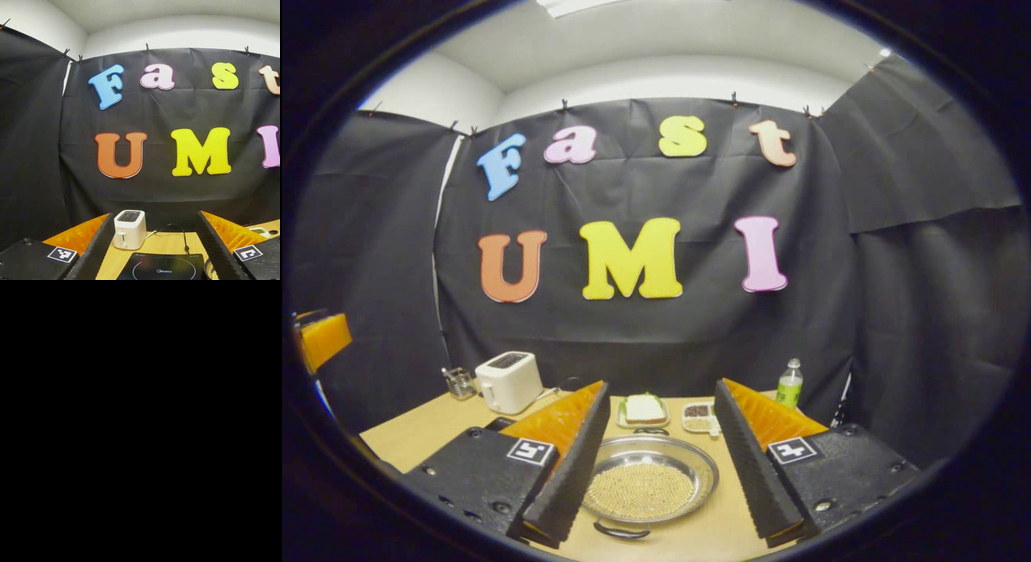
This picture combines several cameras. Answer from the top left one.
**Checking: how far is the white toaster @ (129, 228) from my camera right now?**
Looks like 21.2 in.

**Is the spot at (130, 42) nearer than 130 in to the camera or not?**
yes

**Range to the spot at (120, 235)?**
The camera is 21.2 in from the spot at (120, 235).

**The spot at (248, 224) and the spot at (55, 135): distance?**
~52.1 in

